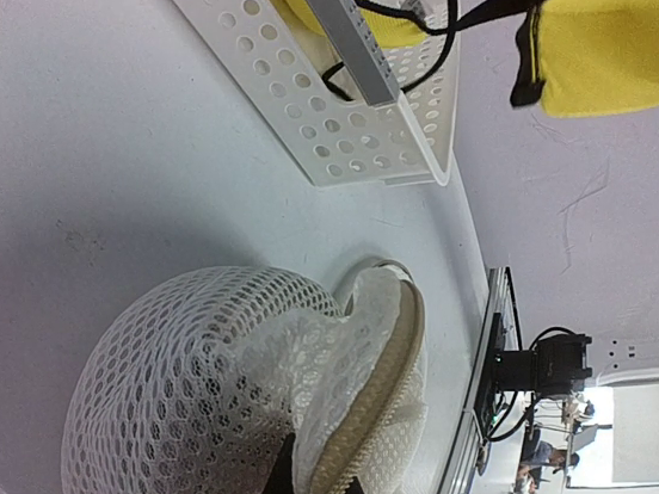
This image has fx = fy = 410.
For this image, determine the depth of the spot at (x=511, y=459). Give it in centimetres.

78.8

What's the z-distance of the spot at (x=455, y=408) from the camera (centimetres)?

46.5

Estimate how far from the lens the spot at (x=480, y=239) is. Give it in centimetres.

64.9

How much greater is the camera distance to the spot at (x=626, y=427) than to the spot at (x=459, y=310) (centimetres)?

311.4

